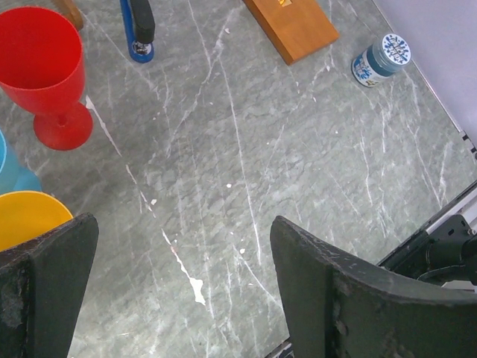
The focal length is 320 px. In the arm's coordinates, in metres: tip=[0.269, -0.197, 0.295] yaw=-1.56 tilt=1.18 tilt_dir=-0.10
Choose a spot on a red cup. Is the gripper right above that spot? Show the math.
Red cup: at (30, 44)
Going straight down, the gripper lands at: (134, 253)
Gap right in the picture ≈ -0.123 m
Gap up in the picture ≈ 0.191 m
Picture right, in the arm's axes = (cos(yaw), sin(yaw)) = (cos(-1.56), sin(-1.56)) = (0.011, -1.000)
Picture up, in the arm's axes = (-sin(yaw), cos(yaw)) = (1.000, 0.011)
Move = gap right × picture right + gap up × picture up = -0.123 × (0.011, -1.000) + 0.191 × (1.000, 0.011) = (0.190, 0.125) m
Goal = tip + move = (0.269, -0.197) + (0.190, 0.125) = (0.459, -0.072) m
Length of the move = √(0.190² + 0.125²) = 0.227 m
Lined up (within 0.02 m)? 0.227 ≥ 0.02, so no
